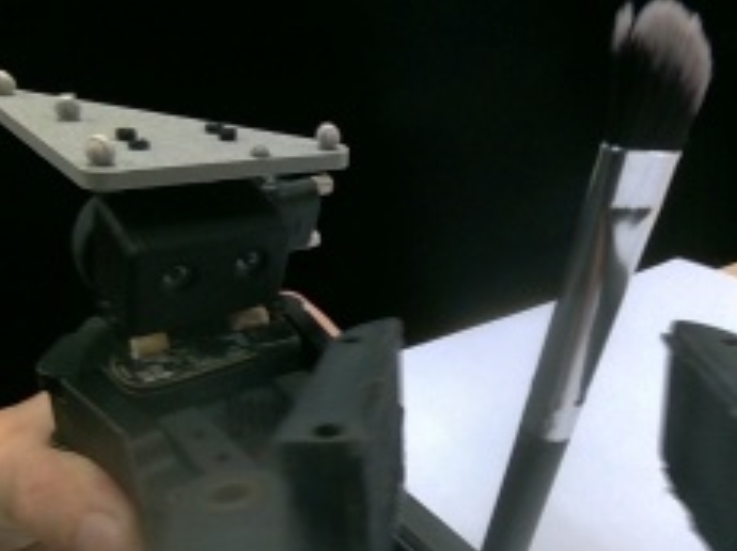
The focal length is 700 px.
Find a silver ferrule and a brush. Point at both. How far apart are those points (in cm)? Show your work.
Silver ferrule: at (632, 174), depth ≈ 7.8 cm
Brush: at (661, 46), depth ≈ 7.4 cm
Offset across the image ≈ 1.3 cm
Depth offset = 7.8 − 7.4 = 0.4 cm
Distance = √(offset across the image² + depth offset²) = √(1.3² + 0.4²) = 1.4 cm
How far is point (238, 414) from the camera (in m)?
0.181
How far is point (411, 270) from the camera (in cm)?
114.6
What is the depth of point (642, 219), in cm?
8.1
